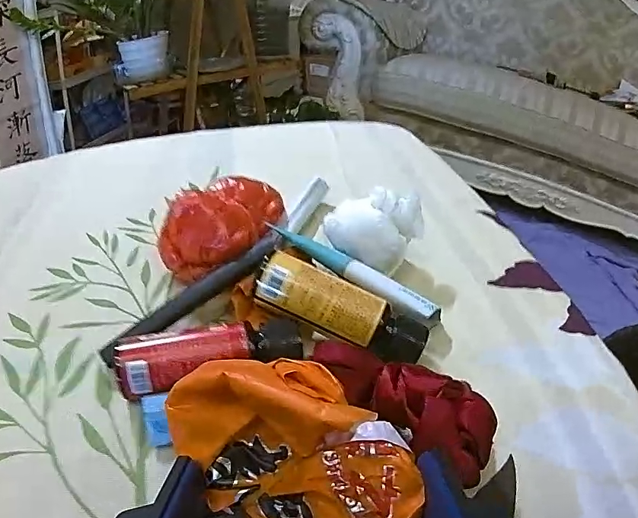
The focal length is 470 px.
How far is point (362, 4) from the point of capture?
60.97 inches

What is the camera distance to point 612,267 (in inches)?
54.55

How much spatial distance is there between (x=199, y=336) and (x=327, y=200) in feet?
0.522

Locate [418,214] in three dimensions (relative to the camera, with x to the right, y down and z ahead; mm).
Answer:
(48, -23, 227)

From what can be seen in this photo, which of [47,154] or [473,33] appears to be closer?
[47,154]

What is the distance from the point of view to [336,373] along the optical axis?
14.3 centimetres

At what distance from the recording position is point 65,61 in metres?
1.209

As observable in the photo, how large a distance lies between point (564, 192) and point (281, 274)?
62.76 inches

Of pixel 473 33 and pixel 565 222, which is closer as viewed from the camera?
pixel 565 222

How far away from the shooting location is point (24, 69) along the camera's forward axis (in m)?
0.913

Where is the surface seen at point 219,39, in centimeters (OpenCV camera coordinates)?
(-29.5, -69.2, 131.7)

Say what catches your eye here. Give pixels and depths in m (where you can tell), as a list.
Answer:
- yellow bottle (325, 299): 0.177 m
- white wad (374, 223): 0.213 m
- red can (188, 360)
- dark red crumpled bag (432, 409): 0.128 m
- red-orange wrapper (218, 223): 0.203 m
- orange plastic bag (317, 493): 0.101 m

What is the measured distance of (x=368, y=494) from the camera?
0.099m

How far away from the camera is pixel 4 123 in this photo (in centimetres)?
91.3

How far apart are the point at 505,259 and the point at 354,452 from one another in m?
0.184

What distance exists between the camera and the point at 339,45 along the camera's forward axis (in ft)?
5.320

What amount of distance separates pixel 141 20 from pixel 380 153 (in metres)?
1.181

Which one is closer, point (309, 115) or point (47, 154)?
point (47, 154)
